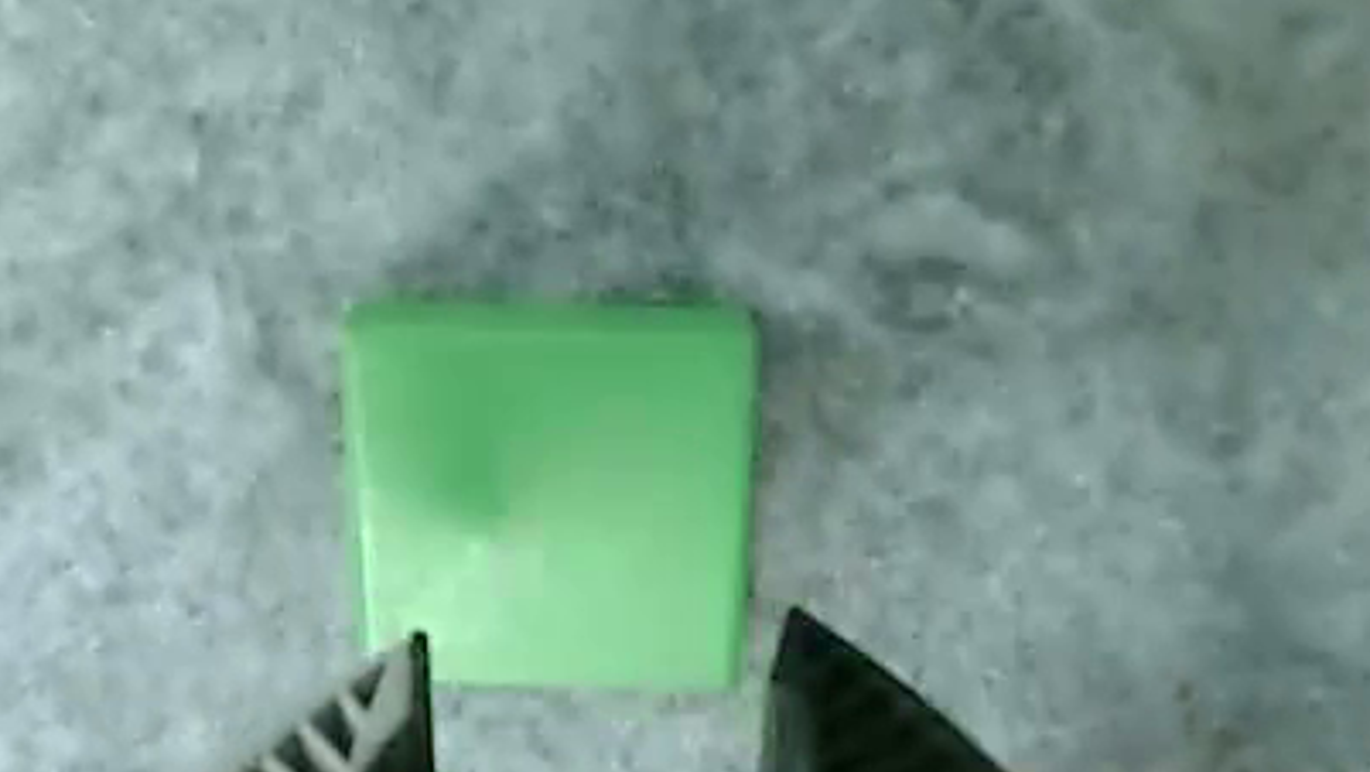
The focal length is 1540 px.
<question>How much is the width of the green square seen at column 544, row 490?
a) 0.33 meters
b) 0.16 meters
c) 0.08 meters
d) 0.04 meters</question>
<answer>d) 0.04 meters</answer>
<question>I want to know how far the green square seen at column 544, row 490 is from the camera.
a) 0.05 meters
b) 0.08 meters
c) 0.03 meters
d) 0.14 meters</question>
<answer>d) 0.14 meters</answer>
